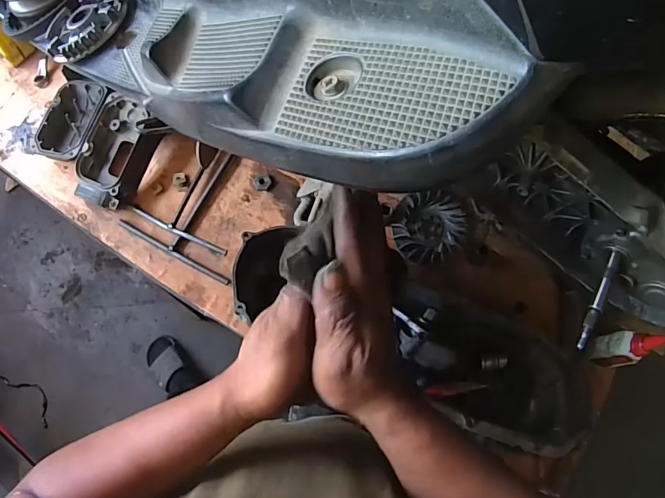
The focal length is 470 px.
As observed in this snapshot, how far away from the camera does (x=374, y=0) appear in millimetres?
195

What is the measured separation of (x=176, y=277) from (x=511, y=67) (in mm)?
547

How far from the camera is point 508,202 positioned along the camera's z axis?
46.6 cm

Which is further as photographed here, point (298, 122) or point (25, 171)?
point (25, 171)

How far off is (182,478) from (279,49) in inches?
12.08

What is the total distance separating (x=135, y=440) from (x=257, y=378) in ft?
0.36

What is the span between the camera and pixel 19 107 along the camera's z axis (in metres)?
0.66

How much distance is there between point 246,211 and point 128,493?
0.44m

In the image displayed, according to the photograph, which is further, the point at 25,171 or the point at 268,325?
the point at 25,171

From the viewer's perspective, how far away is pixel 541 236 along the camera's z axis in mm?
468

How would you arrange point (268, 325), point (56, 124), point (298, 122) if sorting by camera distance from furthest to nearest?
point (56, 124), point (268, 325), point (298, 122)

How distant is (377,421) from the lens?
1.030ft

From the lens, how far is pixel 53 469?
294mm

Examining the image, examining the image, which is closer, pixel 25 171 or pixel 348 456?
pixel 348 456

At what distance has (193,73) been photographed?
0.28 metres

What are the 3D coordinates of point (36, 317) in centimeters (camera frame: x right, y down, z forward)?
(-91.3, 24.2, 123.8)

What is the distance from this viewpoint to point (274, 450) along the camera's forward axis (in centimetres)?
36.5

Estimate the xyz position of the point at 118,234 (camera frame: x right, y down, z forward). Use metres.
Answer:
(-0.309, -0.017, 0.625)

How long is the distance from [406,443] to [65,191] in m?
0.60

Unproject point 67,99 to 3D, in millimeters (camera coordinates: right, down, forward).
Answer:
(-431, -243, 644)

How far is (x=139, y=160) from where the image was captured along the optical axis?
0.65m

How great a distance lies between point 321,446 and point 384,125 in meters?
0.29

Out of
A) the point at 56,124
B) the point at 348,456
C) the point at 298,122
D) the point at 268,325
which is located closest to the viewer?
the point at 298,122
